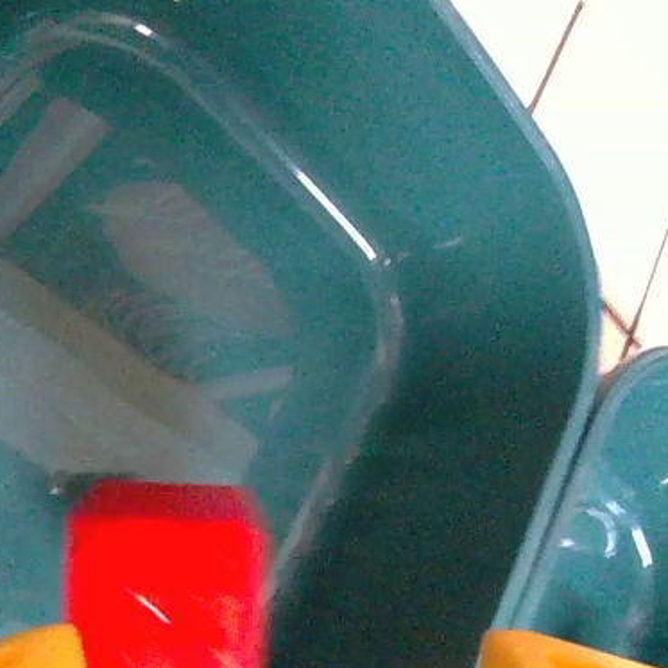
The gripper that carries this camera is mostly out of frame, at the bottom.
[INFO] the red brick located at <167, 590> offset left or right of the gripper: 0.019 meters left
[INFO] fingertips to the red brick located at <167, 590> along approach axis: 0.026 meters
